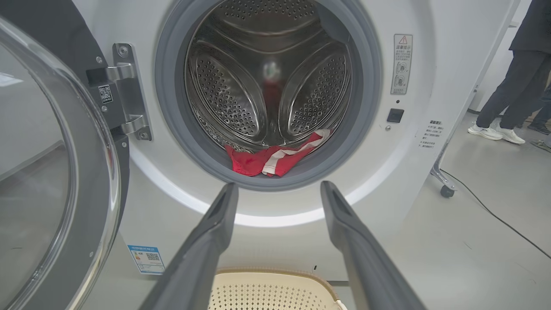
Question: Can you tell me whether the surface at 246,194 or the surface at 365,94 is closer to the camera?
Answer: the surface at 365,94

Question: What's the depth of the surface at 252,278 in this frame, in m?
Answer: 0.405 m

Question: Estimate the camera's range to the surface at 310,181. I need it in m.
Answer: 0.341 m

